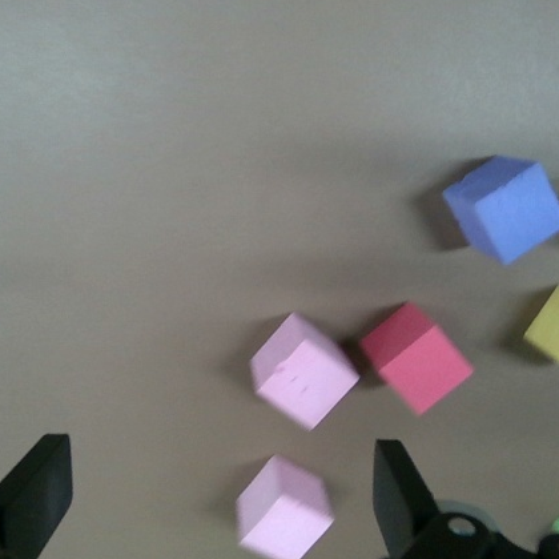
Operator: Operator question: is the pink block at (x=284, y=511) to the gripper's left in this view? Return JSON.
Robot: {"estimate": false}
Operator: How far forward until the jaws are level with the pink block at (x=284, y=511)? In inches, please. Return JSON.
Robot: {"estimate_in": 11.3}
